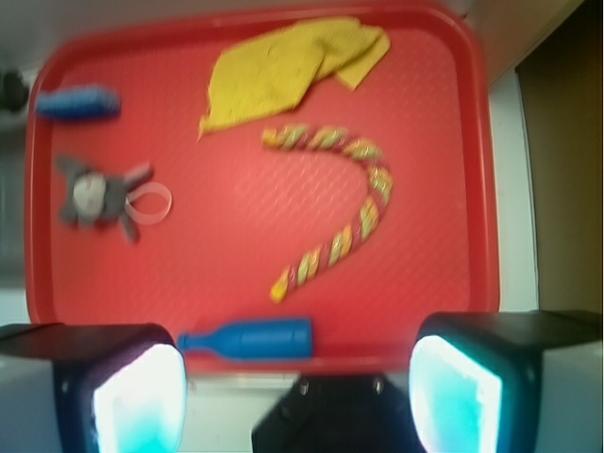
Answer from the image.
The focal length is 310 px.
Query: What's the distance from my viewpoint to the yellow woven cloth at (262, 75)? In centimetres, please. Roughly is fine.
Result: 26 cm
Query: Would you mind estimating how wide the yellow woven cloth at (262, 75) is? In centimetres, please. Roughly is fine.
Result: 6 cm
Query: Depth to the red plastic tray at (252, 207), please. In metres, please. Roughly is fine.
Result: 0.27 m
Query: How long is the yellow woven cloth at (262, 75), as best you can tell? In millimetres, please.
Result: 161 mm
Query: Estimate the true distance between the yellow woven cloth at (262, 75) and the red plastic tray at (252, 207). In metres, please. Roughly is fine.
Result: 0.11 m
